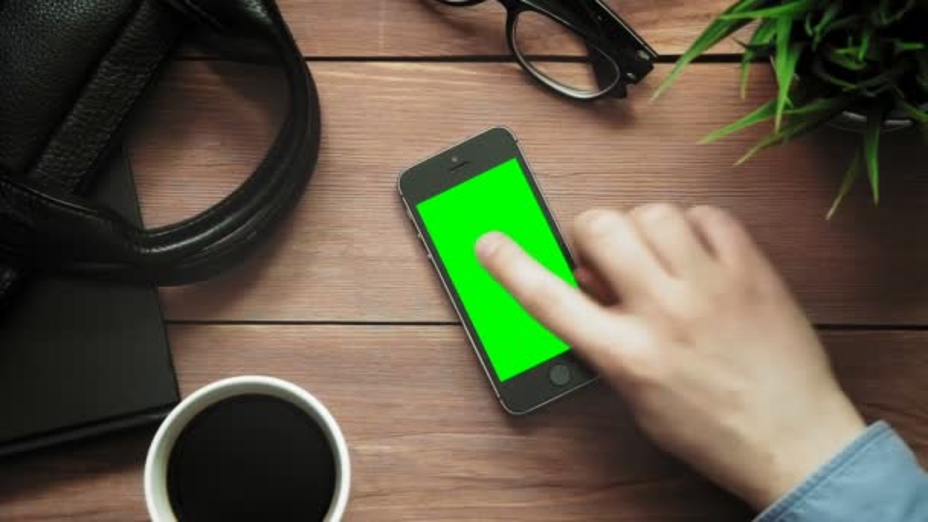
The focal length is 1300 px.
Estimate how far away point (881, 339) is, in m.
0.58
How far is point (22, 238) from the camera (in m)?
0.55
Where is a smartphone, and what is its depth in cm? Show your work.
Position in the image: (478, 299)
Edges: (457, 147), (539, 406)
Apparent span = √((539 − 457)² + (406 − 147)²) = 272 px
Real span ≈ 12.3 cm
Depth = focal length × real span / apparent span = 1300 × 12.3 / 272 = 58.8 cm
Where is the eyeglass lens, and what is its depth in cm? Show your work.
Position in the image: (560, 57)
Edges: (516, 25), (609, 89)
Apparent span = √((609 − 516)² + (89 − 25)²) = 113 px
Real span ≈ 5.2 cm
Depth = focal length × real span / apparent span = 1300 × 5.2 / 113 = 59.8 cm
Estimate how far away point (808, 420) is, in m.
0.52
